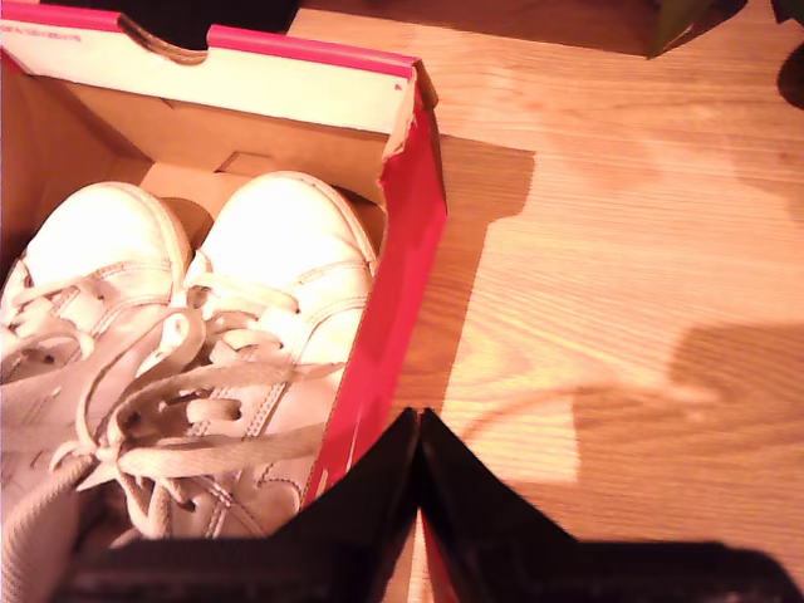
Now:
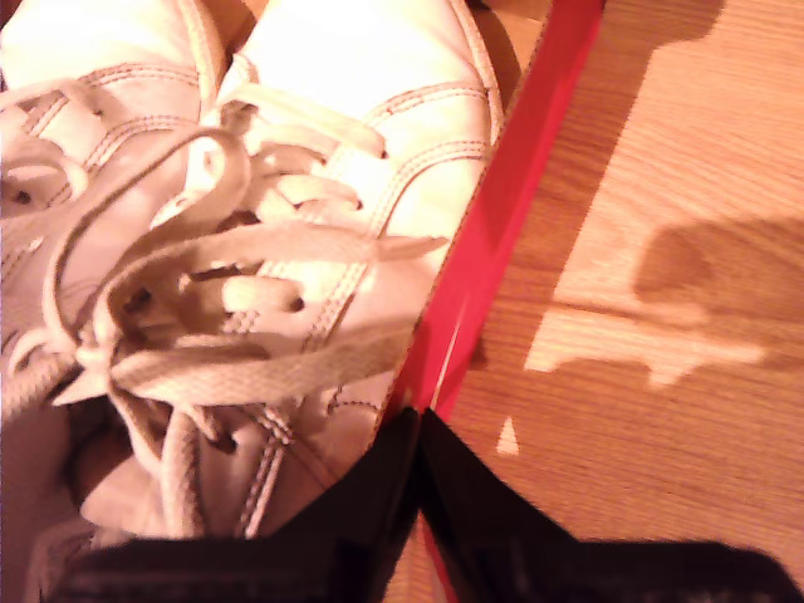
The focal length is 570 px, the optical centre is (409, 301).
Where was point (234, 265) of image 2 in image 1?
[194, 393]
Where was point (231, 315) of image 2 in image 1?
[192, 425]
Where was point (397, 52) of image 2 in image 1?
[299, 242]
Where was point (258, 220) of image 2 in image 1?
[210, 362]
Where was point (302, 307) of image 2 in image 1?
[239, 416]
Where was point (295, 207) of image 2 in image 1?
[236, 351]
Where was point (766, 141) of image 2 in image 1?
[555, 273]
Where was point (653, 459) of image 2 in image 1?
hidden
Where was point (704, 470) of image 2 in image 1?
[541, 506]
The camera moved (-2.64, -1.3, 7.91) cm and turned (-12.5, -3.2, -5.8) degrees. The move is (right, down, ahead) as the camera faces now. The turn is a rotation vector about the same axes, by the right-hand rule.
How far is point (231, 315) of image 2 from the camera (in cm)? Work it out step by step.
Same point in image 1: (192, 425)
Lens distortion: small
Without the rotation = (192, 425) rotated by (12.5, 3.2, 5.8) degrees = (227, 278)
Shift in y = 278 - 315 = -37 px
Pixels from centre = 278 - 301 = -23 px
Depth = (focal length · move down - pixels from centre · move ahead) / shift = (570 · (-1.3) - (-23) · 7.91) / (-37) = (-741 - (-181.93)) / (-37) = -559.07 / (-37) = 15.1 cm
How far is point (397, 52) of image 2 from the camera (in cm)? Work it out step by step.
Same point in image 1: (299, 242)
Lens distortion: small
Without the rotation = (299, 242) rotated by (12.5, 3.2, 5.8) degrees = (340, 103)
Shift in x = 340 - 397 = -57 px
Pixels from centre = 340 - 409 = -69 px
Depth = (focal length · move right - pixels from centre · move ahead) / shift = (570 · (-2.64) - (-69) · 7.91) / (-57) = (-1504.8 - (-545.79)) / (-57) = -959.01 / (-57) = 16.8 cm
